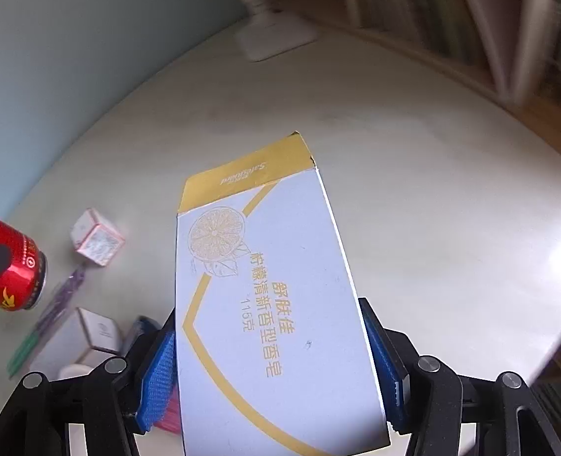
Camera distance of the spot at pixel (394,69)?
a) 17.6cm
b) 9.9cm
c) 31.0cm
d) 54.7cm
c)
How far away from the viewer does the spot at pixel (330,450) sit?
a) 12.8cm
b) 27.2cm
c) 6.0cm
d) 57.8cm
c)
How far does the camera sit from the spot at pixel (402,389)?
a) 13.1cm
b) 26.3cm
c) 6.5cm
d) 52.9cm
c)
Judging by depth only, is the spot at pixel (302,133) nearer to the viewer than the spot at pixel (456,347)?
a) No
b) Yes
a)
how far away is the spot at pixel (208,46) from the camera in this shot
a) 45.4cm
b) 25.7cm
a)
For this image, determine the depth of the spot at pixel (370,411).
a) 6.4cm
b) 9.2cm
a)
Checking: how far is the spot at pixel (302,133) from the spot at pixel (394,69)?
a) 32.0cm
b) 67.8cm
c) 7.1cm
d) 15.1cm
d)
